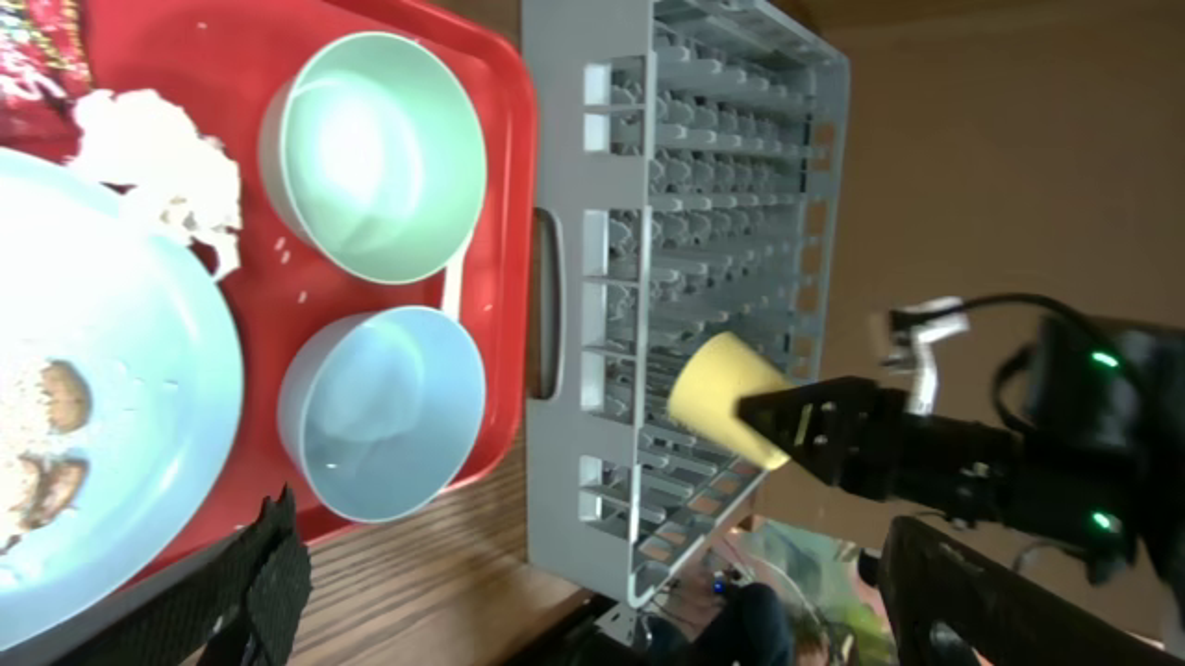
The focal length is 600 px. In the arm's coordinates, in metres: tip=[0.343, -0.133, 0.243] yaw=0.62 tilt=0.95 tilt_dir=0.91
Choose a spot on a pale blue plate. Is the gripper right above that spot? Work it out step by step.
Pale blue plate: at (113, 302)
Spot straight below the gripper: (94, 331)
Offset right in the picture ~ 0.007 m
Offset up in the picture ~ 0.011 m
Picture right, in the arm's axes = (cos(yaw), sin(yaw)) = (cos(0.62), sin(0.62)) = (0.814, 0.581)
Picture up, in the arm's axes = (-sin(yaw), cos(yaw)) = (-0.581, 0.814)
Move = offset right * picture right + offset up * picture up = 0.007 * (0.814, 0.581) + 0.011 * (-0.581, 0.814) = (-0.001, 0.013) m
Target = tip + move = (0.343, -0.133) + (-0.001, 0.013) = (0.342, -0.120) m
Distance to move = sqrt((-0.001)**2 + 0.013**2) = 0.013 m
Lined up (within 0.02 m)? 0.013 < 0.02, so yes
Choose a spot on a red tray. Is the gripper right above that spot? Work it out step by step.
Red tray: at (215, 52)
Spot straight below the gripper: (94, 331)
Offset right in the picture ~ 0.059 m
Offset up in the picture ~ 0.116 m
Picture right, in the arm's axes = (cos(yaw), sin(yaw)) = (cos(0.62), sin(0.62)) = (0.814, 0.581)
Picture up, in the arm's axes = (-sin(yaw), cos(yaw)) = (-0.581, 0.814)
Move = offset right * picture right + offset up * picture up = 0.059 * (0.814, 0.581) + 0.116 * (-0.581, 0.814) = (-0.019, 0.129) m
Target = tip + move = (0.343, -0.133) + (-0.019, 0.129) = (0.324, -0.004) m
Distance to move = sqrt((-0.019)**2 + 0.129**2) = 0.130 m
Lined up (within 0.02 m)? 0.130 >= 0.02, so no
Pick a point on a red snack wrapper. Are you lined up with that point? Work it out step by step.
Red snack wrapper: at (43, 54)
Spot straight below the gripper: (94, 331)
Offset right in the picture ~ 0.000 m
Offset up in the picture ~ 0.103 m
Picture right, in the arm's axes = (cos(yaw), sin(yaw)) = (cos(0.62), sin(0.62)) = (0.814, 0.581)
Picture up, in the arm's axes = (-sin(yaw), cos(yaw)) = (-0.581, 0.814)
Move = offset right * picture right + offset up * picture up = 0.000 * (0.814, 0.581) + 0.103 * (-0.581, 0.814) = (-0.060, 0.084) m
Target = tip + move = (0.343, -0.133) + (-0.060, 0.084) = (0.283, -0.049) m
Distance to move = sqrt((-0.060)**2 + 0.084**2) = 0.103 m
Lined up (within 0.02 m)? 0.103 >= 0.02, so no
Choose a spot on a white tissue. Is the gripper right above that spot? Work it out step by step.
White tissue: at (145, 150)
Spot straight below the gripper: (94, 331)
Offset right in the picture ~ 0.018 m
Offset up in the picture ~ 0.070 m
Picture right, in the arm's axes = (cos(yaw), sin(yaw)) = (cos(0.62), sin(0.62)) = (0.814, 0.581)
Picture up, in the arm's axes = (-sin(yaw), cos(yaw)) = (-0.581, 0.814)
Move = offset right * picture right + offset up * picture up = 0.018 * (0.814, 0.581) + 0.070 * (-0.581, 0.814) = (-0.026, 0.067) m
Target = tip + move = (0.343, -0.133) + (-0.026, 0.067) = (0.317, -0.066) m
Distance to move = sqrt((-0.026)**2 + 0.067**2) = 0.072 m
Lined up (within 0.02 m)? 0.072 >= 0.02, so no
